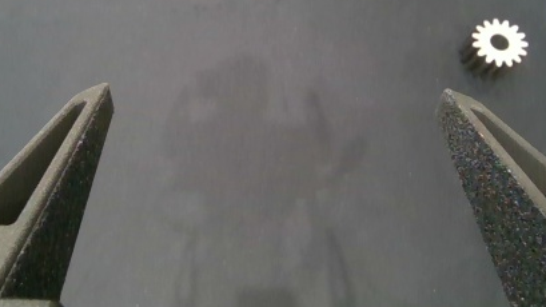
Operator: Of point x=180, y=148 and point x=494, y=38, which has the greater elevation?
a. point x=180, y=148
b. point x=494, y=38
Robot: b
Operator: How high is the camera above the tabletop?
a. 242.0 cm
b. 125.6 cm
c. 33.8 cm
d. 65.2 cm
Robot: c
